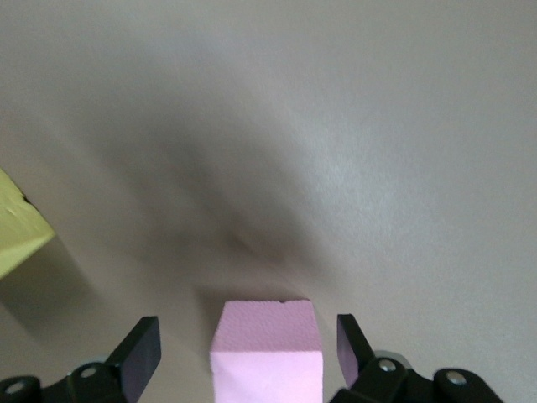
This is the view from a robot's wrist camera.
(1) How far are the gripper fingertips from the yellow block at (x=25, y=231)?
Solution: From the end effector fingertips to the yellow block at (x=25, y=231) it is 15.3 centimetres.
